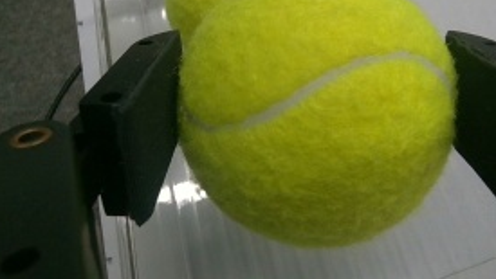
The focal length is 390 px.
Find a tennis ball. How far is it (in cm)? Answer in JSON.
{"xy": [320, 78], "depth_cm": 6.1}
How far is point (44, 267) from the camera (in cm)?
4.7
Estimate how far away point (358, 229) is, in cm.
7.0
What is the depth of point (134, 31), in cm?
21.1
